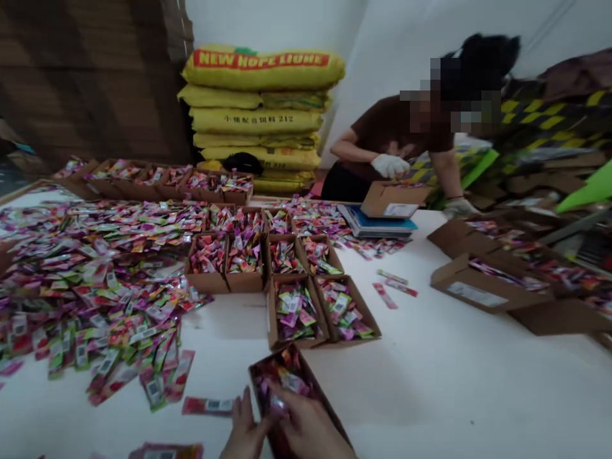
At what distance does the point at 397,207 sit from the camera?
985 millimetres

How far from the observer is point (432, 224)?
49.61 inches

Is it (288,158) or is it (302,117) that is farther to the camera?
(288,158)

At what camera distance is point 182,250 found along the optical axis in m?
0.733

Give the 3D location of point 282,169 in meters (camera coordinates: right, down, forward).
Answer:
(-0.214, -0.666, 1.674)

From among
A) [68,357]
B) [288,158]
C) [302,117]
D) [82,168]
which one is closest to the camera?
[68,357]

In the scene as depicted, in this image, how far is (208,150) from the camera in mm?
1382

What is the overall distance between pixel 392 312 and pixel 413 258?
38.5cm

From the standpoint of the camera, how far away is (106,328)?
44.3 cm

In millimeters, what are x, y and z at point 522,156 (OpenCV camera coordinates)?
(2042, -942, 2437)

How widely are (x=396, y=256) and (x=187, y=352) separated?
0.920 m

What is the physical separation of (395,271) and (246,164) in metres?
1.137

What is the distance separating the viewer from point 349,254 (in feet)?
3.083

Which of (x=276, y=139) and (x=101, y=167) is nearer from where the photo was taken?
(x=101, y=167)

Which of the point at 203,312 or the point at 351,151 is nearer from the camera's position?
the point at 203,312

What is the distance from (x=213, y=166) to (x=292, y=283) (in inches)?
46.37

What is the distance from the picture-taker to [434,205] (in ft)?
9.450

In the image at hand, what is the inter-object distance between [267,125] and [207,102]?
420 millimetres

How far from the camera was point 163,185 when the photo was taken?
2.693 ft

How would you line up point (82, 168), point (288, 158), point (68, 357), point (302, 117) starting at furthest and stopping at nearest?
point (288, 158) > point (302, 117) > point (82, 168) > point (68, 357)

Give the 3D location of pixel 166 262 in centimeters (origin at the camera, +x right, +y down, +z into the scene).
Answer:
(-54.2, 17.3, 67.7)

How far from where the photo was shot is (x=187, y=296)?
1.955 ft

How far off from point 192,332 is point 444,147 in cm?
139.0
